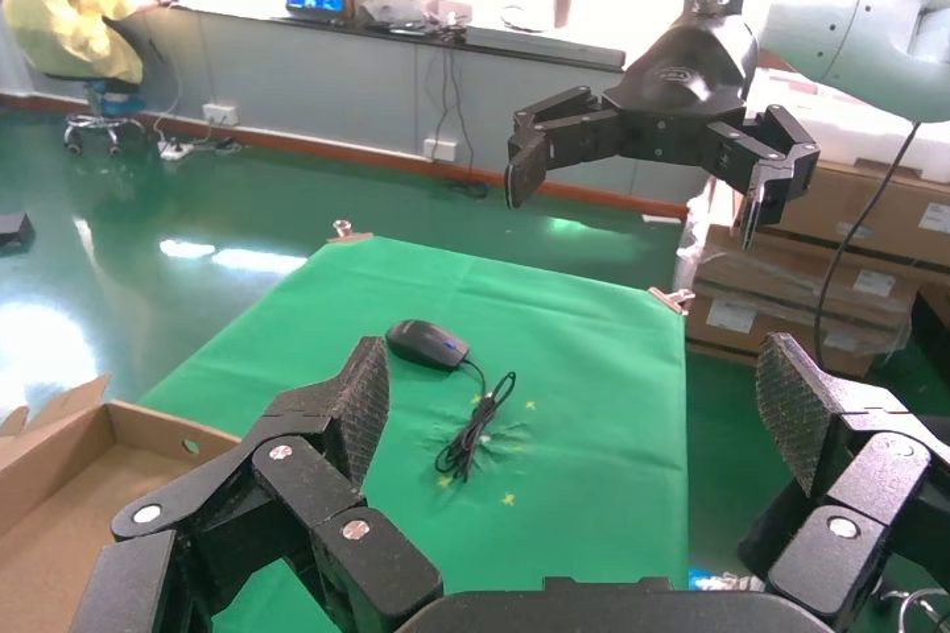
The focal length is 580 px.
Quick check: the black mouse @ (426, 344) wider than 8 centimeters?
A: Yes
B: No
B

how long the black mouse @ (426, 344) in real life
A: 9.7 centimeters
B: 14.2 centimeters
A

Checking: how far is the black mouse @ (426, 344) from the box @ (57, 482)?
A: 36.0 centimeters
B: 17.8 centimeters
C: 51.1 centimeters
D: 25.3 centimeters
A

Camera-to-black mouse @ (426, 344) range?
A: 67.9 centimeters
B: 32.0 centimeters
A

